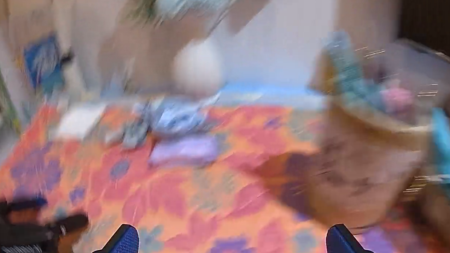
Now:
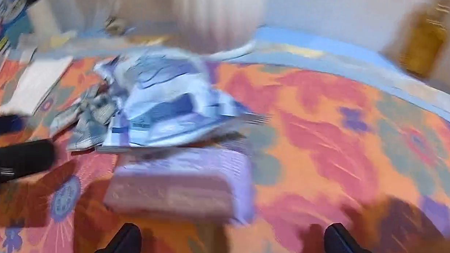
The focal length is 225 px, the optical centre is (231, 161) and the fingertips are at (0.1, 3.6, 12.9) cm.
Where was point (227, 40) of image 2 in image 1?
[203, 96]
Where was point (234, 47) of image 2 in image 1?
[207, 99]
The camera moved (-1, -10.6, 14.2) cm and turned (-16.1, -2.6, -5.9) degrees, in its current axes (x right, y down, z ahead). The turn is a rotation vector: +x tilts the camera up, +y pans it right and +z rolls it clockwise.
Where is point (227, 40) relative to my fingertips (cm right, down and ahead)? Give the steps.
In image 1: (203, 96)
Lens distortion: too large to triangulate
Depth ≈ 18.8 cm
Right of the camera ≈ -0.4 cm
Down from the camera ≈ -11.2 cm
From the fingertips = (right, down, depth) - fingertips = (-0.4, -11.2, 18.8) - (0.1, 3.6, 12.9) = (-0.5, -14.8, 5.9) cm
Between the fingers? no
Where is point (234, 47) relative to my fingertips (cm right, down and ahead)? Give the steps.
In image 1: (207, 99)
Lens distortion: too large to triangulate
Depth ≈ 20.0 cm
Right of the camera ≈ 0.3 cm
Down from the camera ≈ -11.2 cm
From the fingertips = (right, down, depth) - fingertips = (0.3, -11.2, 20.0) - (0.1, 3.6, 12.9) = (0.2, -14.8, 7.1) cm
Between the fingers? no
